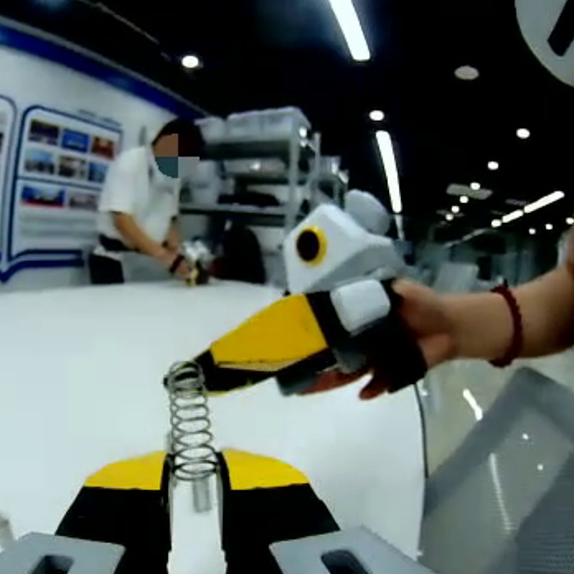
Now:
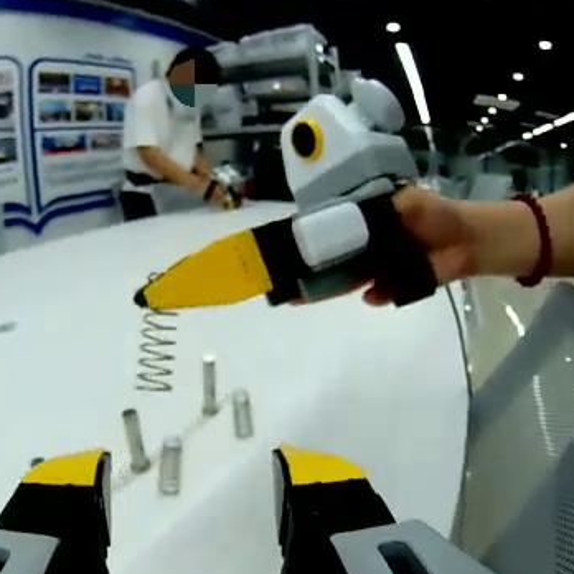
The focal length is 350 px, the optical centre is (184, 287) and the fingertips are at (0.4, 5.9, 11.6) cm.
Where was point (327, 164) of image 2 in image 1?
[329, 265]
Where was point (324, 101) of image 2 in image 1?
[326, 210]
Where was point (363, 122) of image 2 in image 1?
[360, 227]
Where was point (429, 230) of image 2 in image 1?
[419, 319]
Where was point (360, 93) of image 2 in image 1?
[355, 204]
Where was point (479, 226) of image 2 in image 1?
[459, 316]
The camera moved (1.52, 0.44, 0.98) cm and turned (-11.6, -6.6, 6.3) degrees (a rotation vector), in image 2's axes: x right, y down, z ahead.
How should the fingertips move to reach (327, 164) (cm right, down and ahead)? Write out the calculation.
Same point in image 1: (329, 265)
Lens distortion: too large to triangulate
Depth by eye ≈ 18.4 cm
Right of the camera ≈ 8.3 cm
Down from the camera ≈ -7.2 cm
From the fingertips = (right, down, depth) - fingertips = (8.3, -7.2, 18.4) - (0.4, 5.9, 11.6) = (7.9, -13.1, 6.8) cm
Between the fingers? no
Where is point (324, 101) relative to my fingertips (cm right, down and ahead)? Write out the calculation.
Same point in image 1: (326, 210)
Lens distortion: too large to triangulate
Depth by eye ≈ 17.1 cm
Right of the camera ≈ 8.1 cm
Down from the camera ≈ -10.8 cm
From the fingertips = (right, down, depth) - fingertips = (8.1, -10.8, 17.1) - (0.4, 5.9, 11.6) = (7.7, -16.7, 5.5) cm
Between the fingers? no
